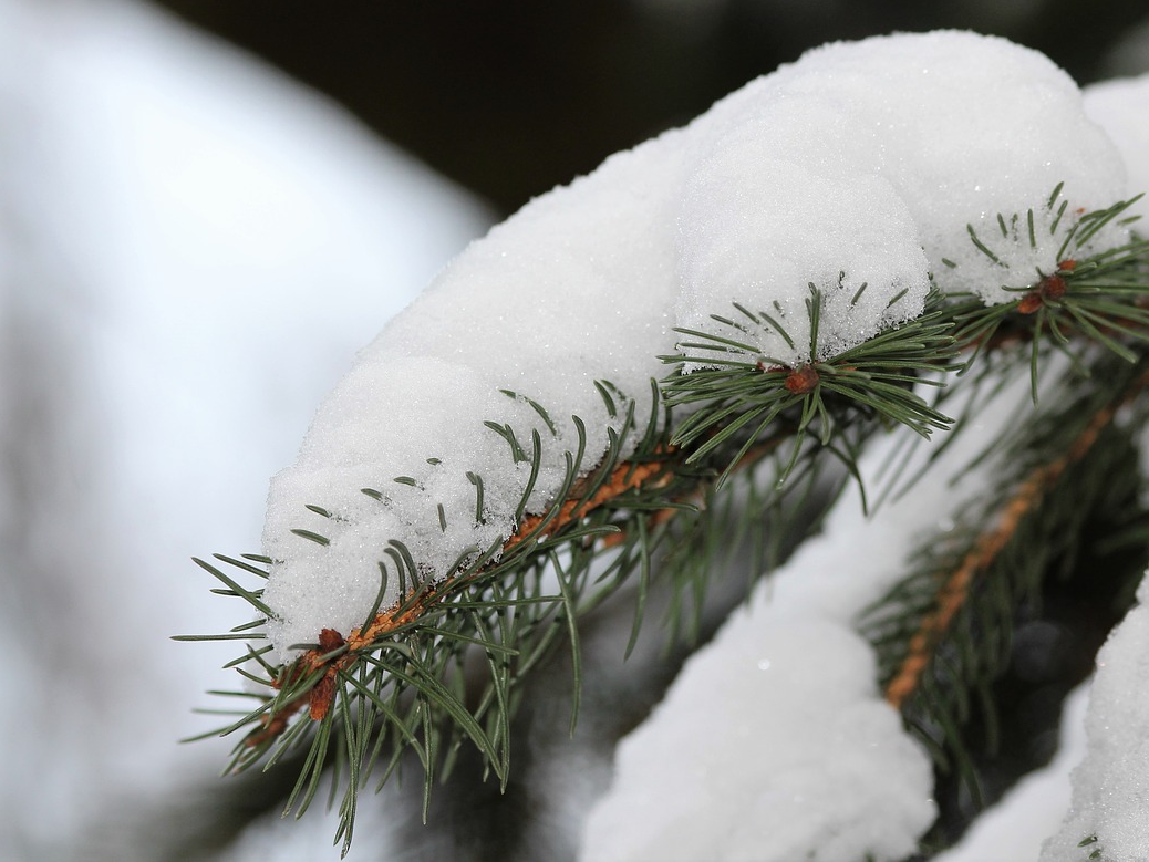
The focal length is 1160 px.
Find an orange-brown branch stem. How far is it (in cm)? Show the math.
Position in the image: (432, 595)
Endpoints: (245, 740), (670, 447)
Size in pixels = √((670 - 245)² + (740 - 447)²) = 516 px
True size ≈ 8.1 cm
Depth = focal length × true size / size in pixels = 1160 × 8.1 / 516 = 18.2 cm
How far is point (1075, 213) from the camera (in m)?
0.20
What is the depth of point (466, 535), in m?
0.18
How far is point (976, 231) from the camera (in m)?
0.20
